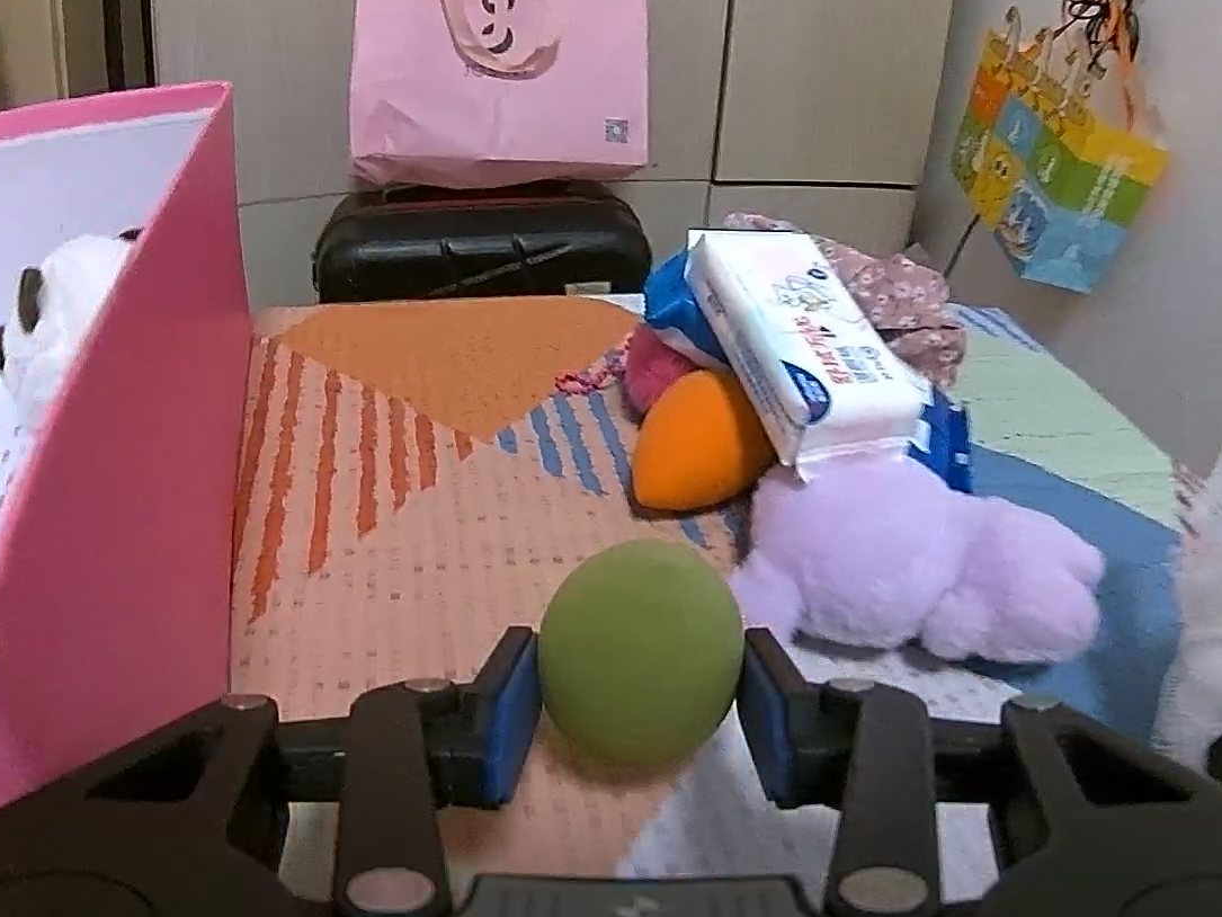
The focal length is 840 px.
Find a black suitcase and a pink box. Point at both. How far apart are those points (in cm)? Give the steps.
Black suitcase: at (543, 236), depth ≈ 81.9 cm
Pink box: at (36, 587), depth ≈ 7.6 cm
Gap in the image plane ≈ 23.1 cm
Depth gap = 81.9 − 7.6 = 74.3 cm
Straight-line distance = √(gap in the image plane² + depth gap²) = √(23.1² + 74.3²) = 77.8 cm
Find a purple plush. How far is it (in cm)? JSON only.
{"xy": [875, 551], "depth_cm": 19.9}
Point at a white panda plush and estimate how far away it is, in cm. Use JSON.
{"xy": [61, 296], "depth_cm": 20.5}
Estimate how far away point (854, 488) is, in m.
0.212
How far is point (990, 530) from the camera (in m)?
0.205
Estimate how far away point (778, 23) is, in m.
0.958
